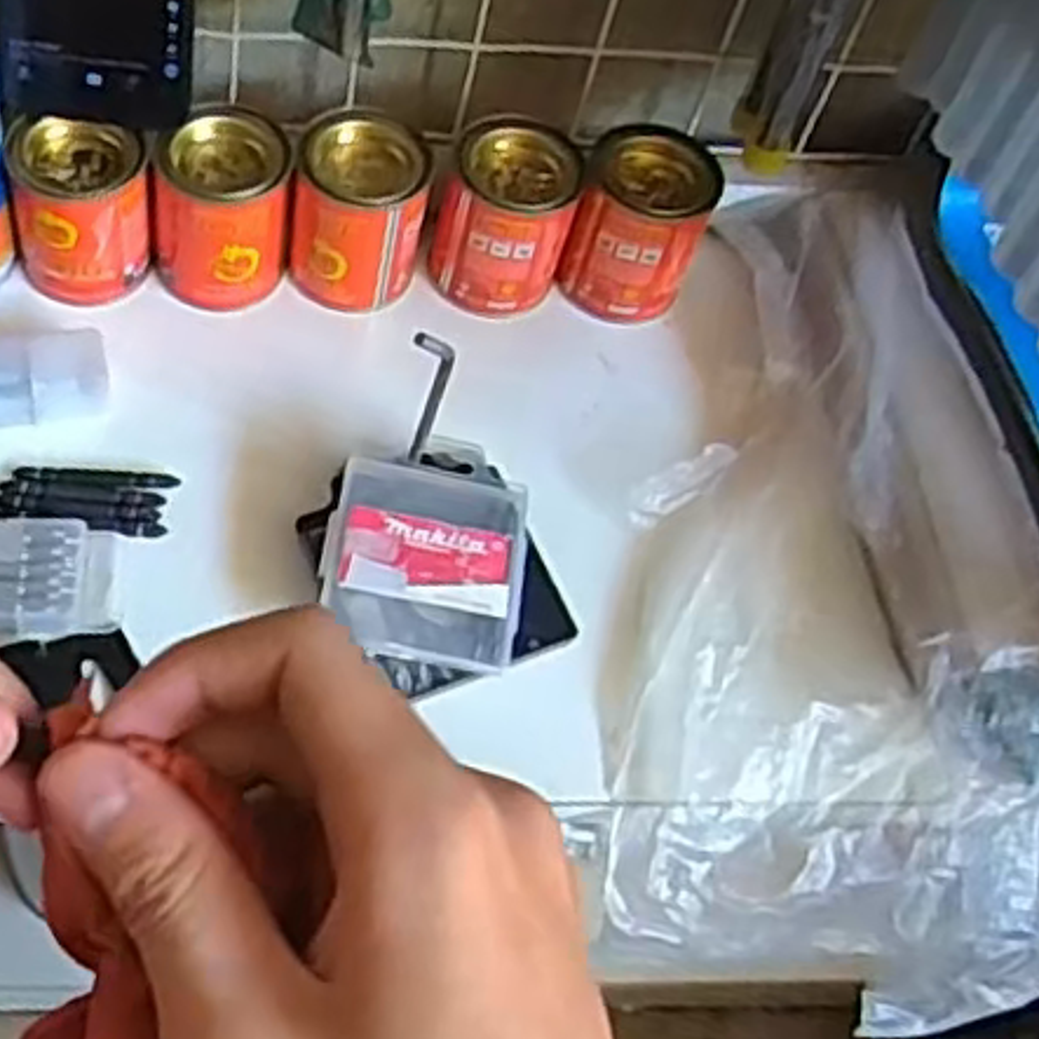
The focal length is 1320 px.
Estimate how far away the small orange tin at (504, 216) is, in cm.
56.4
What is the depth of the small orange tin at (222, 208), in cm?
54.7
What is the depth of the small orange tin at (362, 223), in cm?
55.5
